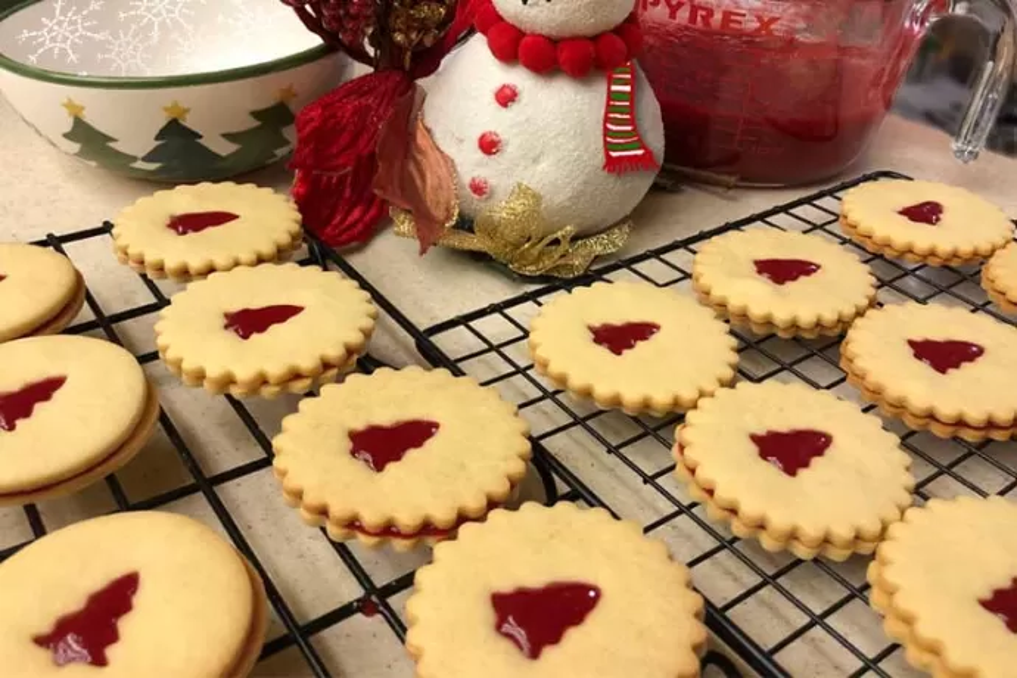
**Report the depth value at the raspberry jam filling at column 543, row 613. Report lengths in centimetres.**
approximately 33.7 cm

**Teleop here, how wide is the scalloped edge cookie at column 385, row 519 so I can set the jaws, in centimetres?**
approximately 6.4 cm

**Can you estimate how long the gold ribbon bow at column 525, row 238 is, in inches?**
approximately 3.1 in

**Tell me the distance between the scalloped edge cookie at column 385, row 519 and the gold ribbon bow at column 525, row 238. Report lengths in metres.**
approximately 0.151 m

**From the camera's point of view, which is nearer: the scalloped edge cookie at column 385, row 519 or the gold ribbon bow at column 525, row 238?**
the scalloped edge cookie

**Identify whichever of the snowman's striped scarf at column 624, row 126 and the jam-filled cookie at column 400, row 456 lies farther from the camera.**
the snowman's striped scarf

